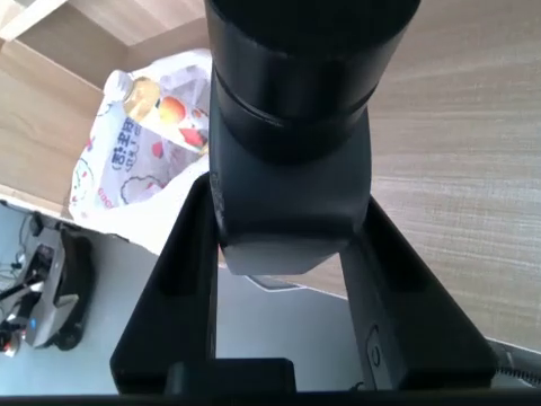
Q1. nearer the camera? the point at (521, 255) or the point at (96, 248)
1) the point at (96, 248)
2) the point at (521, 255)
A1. 2

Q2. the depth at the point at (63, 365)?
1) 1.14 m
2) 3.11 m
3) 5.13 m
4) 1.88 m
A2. 4

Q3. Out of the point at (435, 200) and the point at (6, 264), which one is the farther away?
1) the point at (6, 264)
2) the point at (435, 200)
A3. 1

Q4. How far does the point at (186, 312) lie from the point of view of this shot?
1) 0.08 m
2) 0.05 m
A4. 1

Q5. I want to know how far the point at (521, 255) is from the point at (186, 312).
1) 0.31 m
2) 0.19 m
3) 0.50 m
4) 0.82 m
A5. 1

